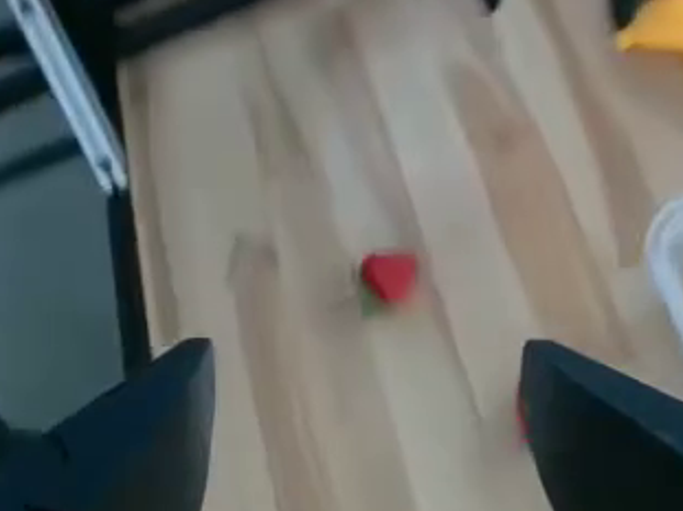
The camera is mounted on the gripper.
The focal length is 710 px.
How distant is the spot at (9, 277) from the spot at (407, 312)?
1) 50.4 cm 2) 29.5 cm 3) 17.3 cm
2
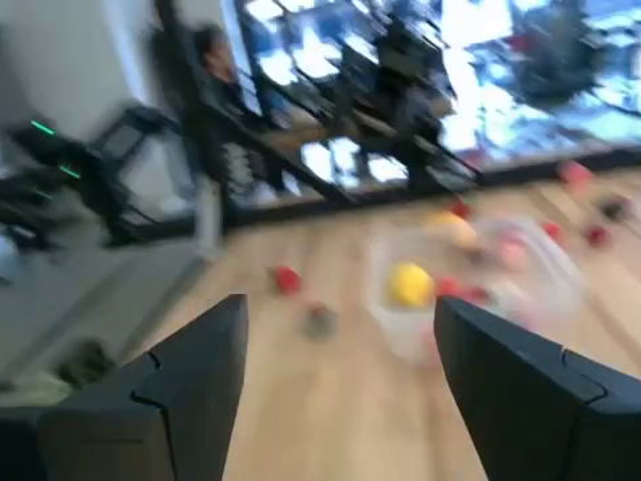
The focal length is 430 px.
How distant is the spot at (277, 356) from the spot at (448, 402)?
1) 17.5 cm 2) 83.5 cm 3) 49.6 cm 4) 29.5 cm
1
